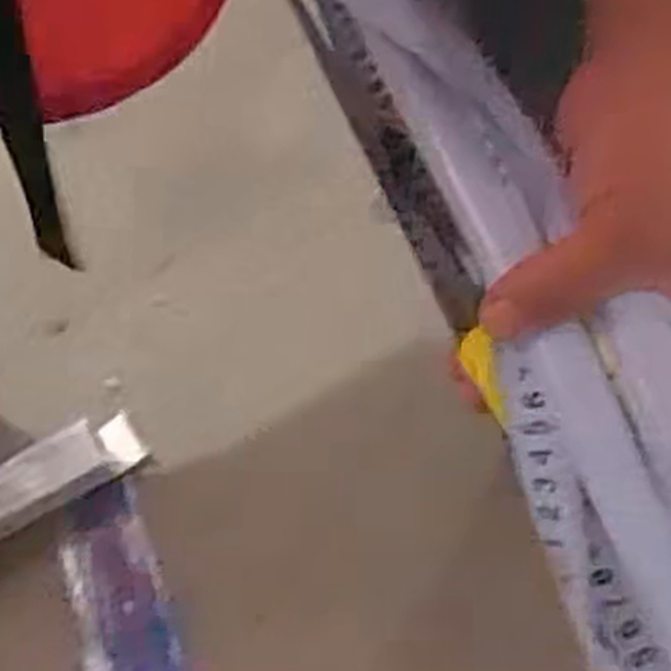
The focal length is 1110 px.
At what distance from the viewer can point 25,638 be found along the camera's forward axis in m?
0.707

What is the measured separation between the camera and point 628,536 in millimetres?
328

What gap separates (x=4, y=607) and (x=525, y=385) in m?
0.481

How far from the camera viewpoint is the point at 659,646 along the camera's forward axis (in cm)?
30.8

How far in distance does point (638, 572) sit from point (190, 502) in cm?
52.3

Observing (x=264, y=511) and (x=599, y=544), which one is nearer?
(x=599, y=544)

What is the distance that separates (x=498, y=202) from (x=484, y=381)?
0.064 meters

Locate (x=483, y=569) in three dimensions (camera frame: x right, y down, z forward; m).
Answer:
(0.094, 0.149, 0.687)

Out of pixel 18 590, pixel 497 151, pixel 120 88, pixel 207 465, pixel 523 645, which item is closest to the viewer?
pixel 497 151

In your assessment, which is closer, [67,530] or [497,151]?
[497,151]

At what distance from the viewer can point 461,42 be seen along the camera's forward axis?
1.338 ft

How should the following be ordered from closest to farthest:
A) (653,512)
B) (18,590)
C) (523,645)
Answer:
(653,512), (523,645), (18,590)

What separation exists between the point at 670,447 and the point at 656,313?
47 mm

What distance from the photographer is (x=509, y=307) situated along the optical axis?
36.5 centimetres

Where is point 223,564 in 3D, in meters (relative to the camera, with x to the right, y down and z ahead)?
(-0.079, 0.162, 0.770)

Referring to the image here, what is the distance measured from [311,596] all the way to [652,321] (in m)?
0.440

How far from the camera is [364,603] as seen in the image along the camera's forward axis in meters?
0.719

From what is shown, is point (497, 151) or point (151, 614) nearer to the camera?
point (497, 151)

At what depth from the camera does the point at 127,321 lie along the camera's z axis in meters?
0.869

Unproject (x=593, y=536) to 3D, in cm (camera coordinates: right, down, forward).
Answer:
(8.0, 6.2, 33.3)

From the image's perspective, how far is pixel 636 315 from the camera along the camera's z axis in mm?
358

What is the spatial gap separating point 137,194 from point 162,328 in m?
0.111

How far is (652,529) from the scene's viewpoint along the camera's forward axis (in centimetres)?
32.5
